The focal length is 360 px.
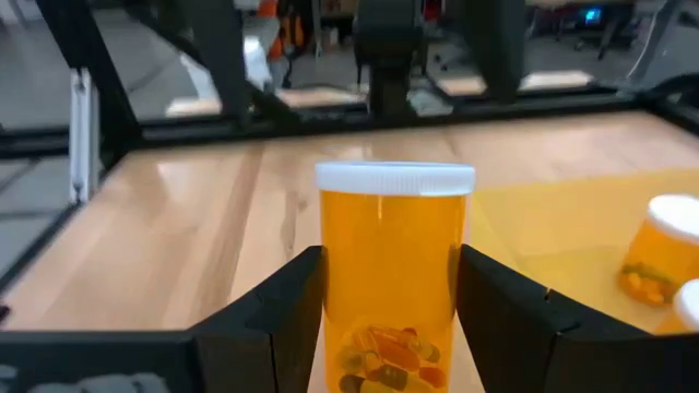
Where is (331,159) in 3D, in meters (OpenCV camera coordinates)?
(-0.024, -0.047, 0.429)

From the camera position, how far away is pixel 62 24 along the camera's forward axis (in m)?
0.377

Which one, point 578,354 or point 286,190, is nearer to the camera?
point 578,354

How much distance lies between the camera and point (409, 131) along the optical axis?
483 millimetres

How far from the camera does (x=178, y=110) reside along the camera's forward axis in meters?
0.545

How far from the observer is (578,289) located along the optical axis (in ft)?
0.847

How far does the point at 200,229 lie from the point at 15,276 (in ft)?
0.491

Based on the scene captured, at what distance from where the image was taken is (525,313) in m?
0.066

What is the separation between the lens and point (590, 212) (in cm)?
27.2

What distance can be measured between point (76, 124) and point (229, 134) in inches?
6.56

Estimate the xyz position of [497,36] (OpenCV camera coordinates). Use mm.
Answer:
(41, -46, 100)

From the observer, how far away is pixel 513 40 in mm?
99

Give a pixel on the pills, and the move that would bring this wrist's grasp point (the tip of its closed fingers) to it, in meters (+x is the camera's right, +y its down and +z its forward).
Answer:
[381, 361], offset (-0.003, 0.024, -0.018)

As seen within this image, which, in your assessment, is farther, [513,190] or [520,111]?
[520,111]

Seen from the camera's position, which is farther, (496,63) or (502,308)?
(496,63)

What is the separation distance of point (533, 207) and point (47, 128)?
24.08 inches

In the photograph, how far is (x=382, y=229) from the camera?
3.36 inches
